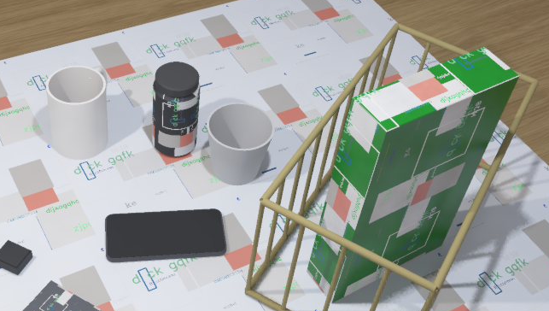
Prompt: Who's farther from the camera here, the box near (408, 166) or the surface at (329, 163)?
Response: The surface at (329, 163)

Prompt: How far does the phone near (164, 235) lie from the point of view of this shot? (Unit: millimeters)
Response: 979 mm

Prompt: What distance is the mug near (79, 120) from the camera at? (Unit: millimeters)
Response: 1004 mm

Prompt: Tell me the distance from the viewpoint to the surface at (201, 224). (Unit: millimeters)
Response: 999 mm

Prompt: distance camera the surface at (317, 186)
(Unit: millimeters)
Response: 1051 mm

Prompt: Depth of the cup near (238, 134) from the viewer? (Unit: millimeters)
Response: 1082 mm

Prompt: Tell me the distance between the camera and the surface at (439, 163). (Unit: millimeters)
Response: 853 mm

